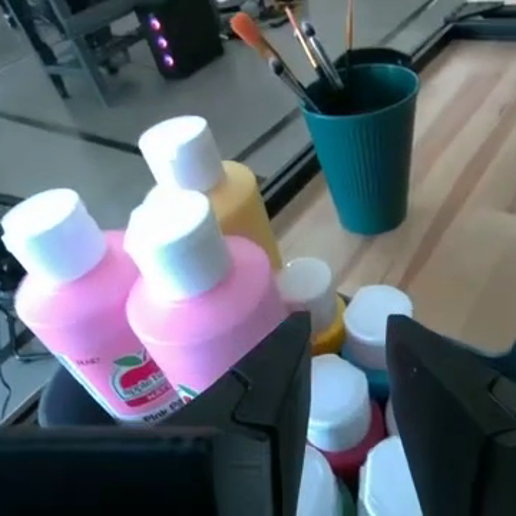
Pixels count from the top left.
> Please work out how wide the ribbed teal cup is.
A. 6.8 centimetres B. 14.9 centimetres
A. 6.8 centimetres
> Report the depth value at the small bottle at (73,288).
A. 61.8 centimetres B. 15.6 centimetres C. 122.8 centimetres D. 31.1 centimetres
B. 15.6 centimetres
> The yellow bottle at (307,287) and the ribbed teal cup at (360,131): distance?
A. 8.9 centimetres B. 14.1 centimetres C. 3.6 centimetres D. 5.7 centimetres
B. 14.1 centimetres
> Along its longest axis, how long is the ribbed teal cup?
A. 1.2 centimetres B. 12.2 centimetres C. 5.6 centimetres D. 2.6 centimetres
B. 12.2 centimetres
> Compare the depth of the ribbed teal cup and the yellow bottle at (307,287). Which is farther?
A. the yellow bottle B. the ribbed teal cup
B. the ribbed teal cup
